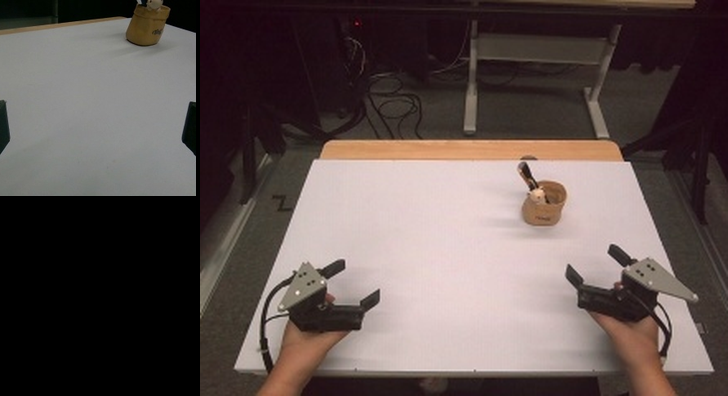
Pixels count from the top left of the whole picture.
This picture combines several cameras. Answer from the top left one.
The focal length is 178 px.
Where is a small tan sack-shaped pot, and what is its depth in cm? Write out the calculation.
Location: (147, 28)
Opposite edges: (132, 18), (162, 29)
Size in the image = √((162 - 132)² + (29 - 18)²) = 32 px
Actual size ≈ 7.1 cm
Distance = focal length · actual size / size in the image = 178 · 7.1 / 32 = 39.5 cm
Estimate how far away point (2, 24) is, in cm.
158.6
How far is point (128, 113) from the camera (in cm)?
21.9
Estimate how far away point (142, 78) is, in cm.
29.2
